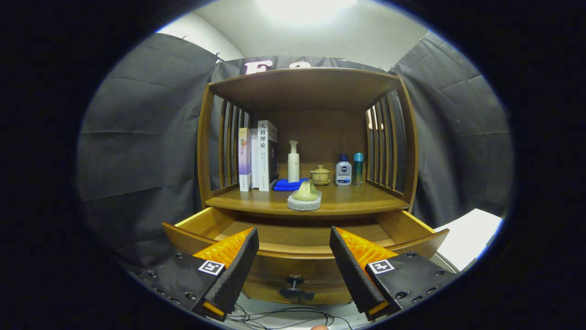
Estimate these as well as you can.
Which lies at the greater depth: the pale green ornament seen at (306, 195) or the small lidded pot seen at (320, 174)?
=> the small lidded pot
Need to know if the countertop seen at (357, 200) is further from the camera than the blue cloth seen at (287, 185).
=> no
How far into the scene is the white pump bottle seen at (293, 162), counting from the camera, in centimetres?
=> approx. 55.9 cm
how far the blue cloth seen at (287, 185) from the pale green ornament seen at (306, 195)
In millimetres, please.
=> approx. 190 mm
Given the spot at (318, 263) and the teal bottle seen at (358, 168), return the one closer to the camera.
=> the spot at (318, 263)
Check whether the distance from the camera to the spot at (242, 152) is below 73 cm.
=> yes
